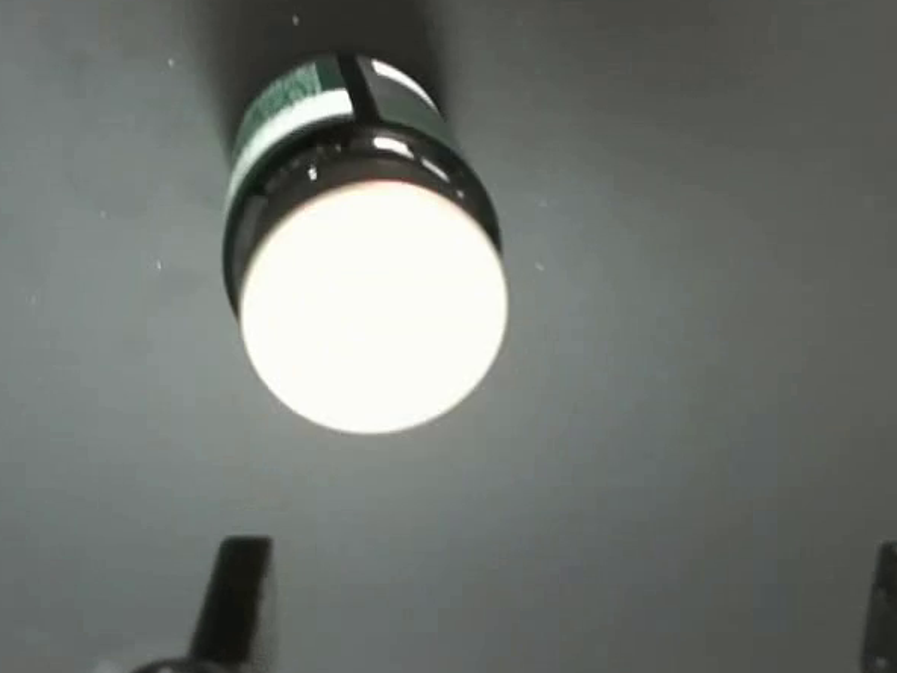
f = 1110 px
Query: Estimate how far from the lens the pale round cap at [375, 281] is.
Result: 22.6 cm.
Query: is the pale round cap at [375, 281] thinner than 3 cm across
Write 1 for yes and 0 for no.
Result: 0
